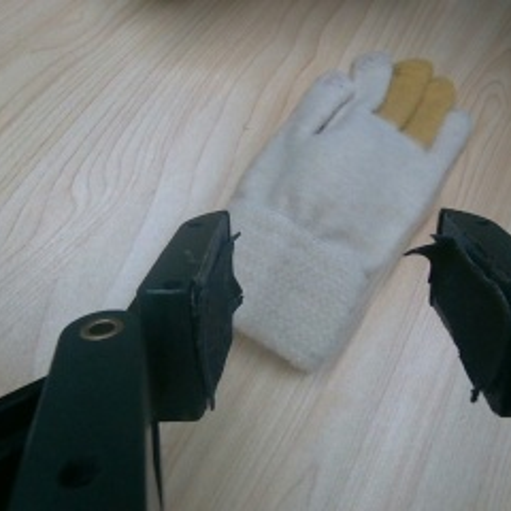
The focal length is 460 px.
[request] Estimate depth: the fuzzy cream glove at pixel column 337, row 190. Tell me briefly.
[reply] Estimated at 23.8 cm.
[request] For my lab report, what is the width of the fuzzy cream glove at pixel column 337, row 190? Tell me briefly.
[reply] About 8.6 cm across.
